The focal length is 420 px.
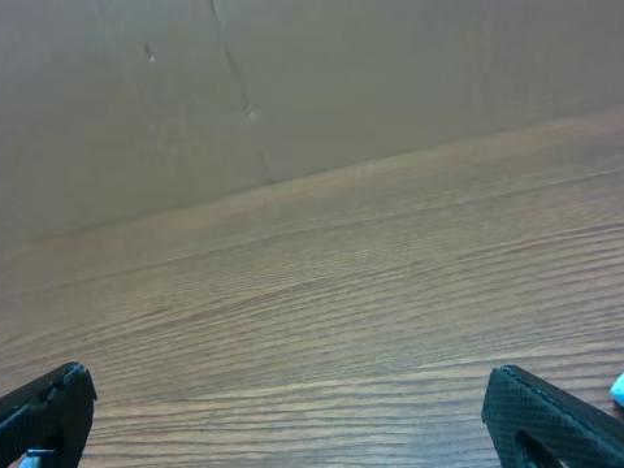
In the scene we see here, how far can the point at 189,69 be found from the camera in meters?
0.55

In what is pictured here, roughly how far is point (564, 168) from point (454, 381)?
1.009ft

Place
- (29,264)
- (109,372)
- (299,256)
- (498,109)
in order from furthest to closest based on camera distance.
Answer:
1. (29,264)
2. (498,109)
3. (299,256)
4. (109,372)

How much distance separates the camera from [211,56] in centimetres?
54.0

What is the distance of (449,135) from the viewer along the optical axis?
0.59m

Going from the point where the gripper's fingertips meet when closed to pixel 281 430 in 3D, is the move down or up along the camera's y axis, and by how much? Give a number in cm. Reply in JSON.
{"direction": "down", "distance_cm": 9.9}

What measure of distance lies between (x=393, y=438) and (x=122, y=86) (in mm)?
536

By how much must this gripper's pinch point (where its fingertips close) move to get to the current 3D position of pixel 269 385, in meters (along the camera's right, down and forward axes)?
(-0.027, 0.081, 0.226)

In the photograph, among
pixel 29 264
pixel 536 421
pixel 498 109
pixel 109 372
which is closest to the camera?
pixel 536 421

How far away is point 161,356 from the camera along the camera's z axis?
1.240 feet

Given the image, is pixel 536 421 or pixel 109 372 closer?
pixel 536 421

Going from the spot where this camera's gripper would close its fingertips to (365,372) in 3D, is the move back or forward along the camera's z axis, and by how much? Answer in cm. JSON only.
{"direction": "forward", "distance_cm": 21.4}

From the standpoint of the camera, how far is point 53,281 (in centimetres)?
55.9

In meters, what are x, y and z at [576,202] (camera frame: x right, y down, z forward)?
(0.253, -0.031, 0.416)

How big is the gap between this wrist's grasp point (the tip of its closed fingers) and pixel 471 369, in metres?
0.23

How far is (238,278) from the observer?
45.3cm

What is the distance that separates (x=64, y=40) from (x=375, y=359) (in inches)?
21.42

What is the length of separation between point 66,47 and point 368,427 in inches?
22.50

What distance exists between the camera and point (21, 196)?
65.0cm

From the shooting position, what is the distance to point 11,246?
70.6 centimetres

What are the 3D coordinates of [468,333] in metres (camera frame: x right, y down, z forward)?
(0.115, 0.073, 0.316)

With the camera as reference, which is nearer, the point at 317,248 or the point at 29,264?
the point at 317,248

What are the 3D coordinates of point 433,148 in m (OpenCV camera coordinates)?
(0.169, -0.119, 0.597)

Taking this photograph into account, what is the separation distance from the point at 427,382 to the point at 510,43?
1.473ft

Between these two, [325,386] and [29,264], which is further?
[29,264]

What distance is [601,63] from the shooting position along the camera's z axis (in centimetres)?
54.4

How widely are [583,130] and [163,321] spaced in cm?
54.2
